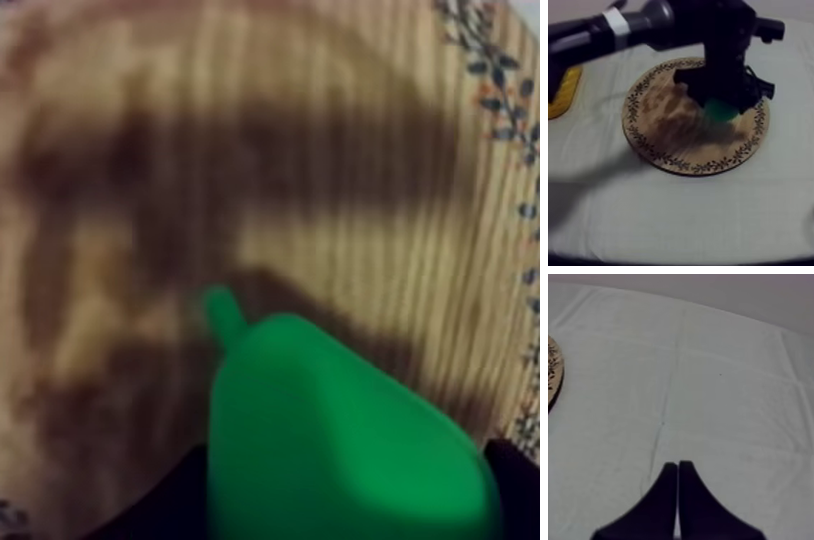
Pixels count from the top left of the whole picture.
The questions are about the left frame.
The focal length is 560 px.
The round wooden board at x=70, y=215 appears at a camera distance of 215mm.
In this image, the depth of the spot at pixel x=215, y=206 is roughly 209mm.
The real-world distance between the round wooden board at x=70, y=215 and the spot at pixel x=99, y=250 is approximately 19mm.
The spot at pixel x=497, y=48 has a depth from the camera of 187mm.
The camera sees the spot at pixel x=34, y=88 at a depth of 208mm.
